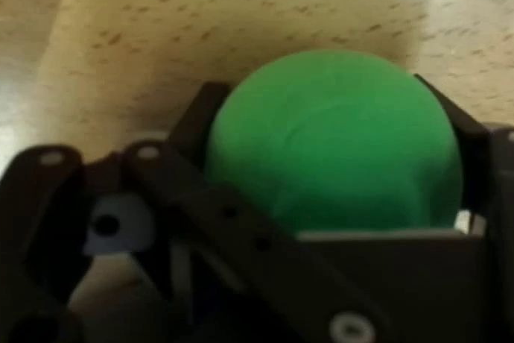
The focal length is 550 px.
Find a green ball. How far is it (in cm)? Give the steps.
Pixel: (331, 145)
Opposite edges: (208, 145), (454, 136)
Size in pixels = sqrt((454 - 208)^2 + (145 - 136)^2) = 246 px
Actual size: about 5.6 cm
Distance from the camera = focal length * actual size / size in pixels = 550 * 5.6 / 246 = 12.5 cm
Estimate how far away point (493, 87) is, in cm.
16.7
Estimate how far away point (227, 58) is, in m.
0.16
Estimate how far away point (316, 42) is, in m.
0.15
